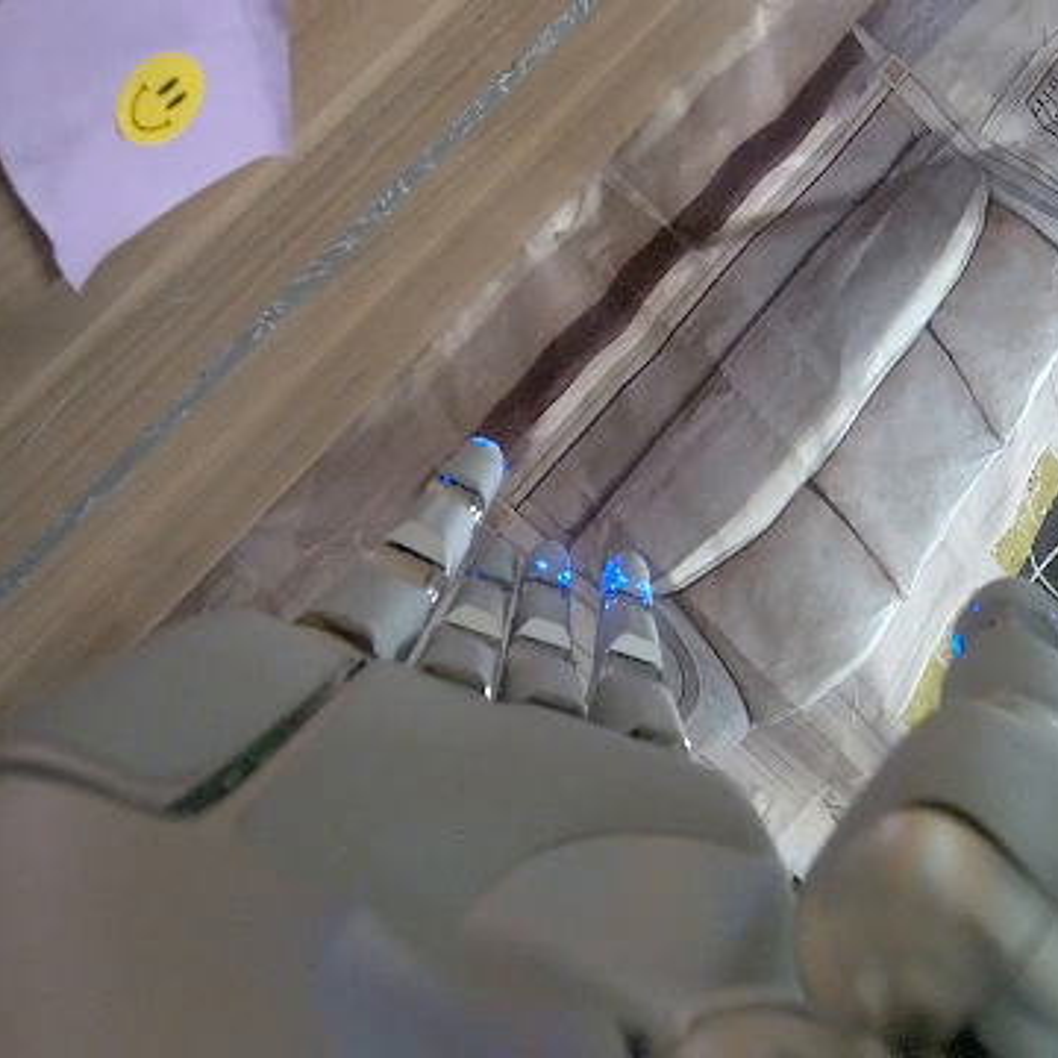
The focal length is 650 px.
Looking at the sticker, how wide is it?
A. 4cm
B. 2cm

B

